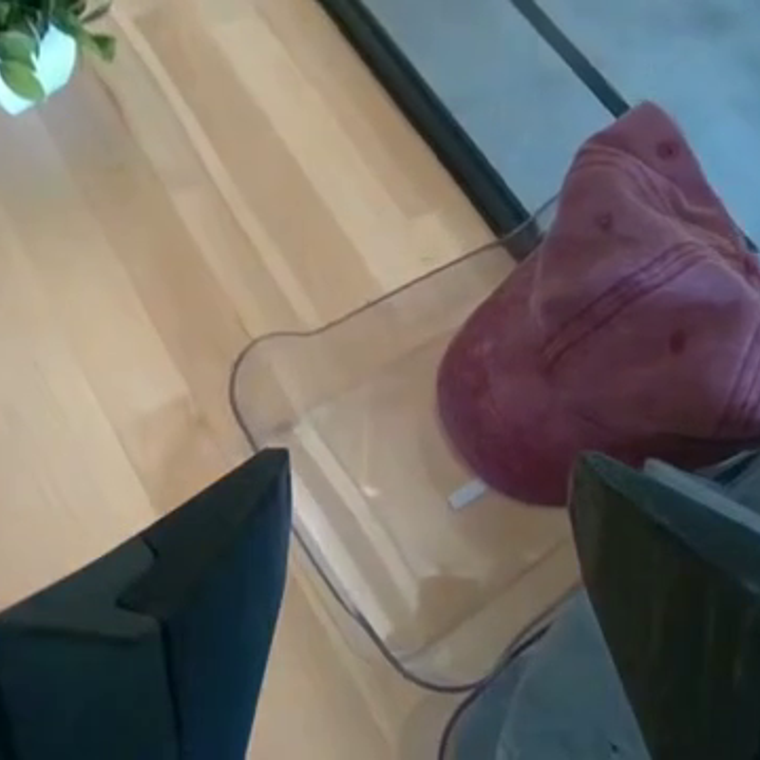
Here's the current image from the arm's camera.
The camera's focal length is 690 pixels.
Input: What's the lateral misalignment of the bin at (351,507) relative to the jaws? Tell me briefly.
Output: Probably 2.0 cm left.
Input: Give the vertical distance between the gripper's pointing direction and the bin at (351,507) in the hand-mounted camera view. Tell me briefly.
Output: It's 15.0 cm down.
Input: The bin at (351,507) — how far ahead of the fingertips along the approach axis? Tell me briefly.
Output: 24.5 cm.
